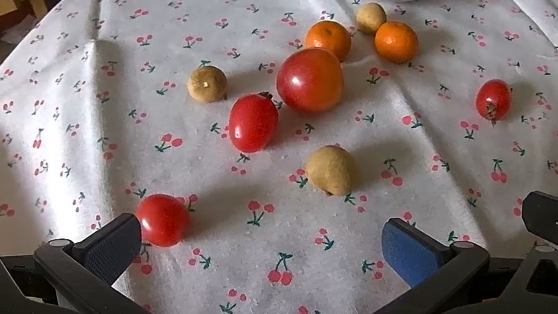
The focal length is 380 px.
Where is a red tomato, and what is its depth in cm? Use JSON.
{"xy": [310, 75], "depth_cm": 21.4}
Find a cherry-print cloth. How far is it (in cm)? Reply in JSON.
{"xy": [88, 120], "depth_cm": 24.3}
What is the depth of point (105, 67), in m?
0.274
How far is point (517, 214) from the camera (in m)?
0.186
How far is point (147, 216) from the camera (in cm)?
18.3
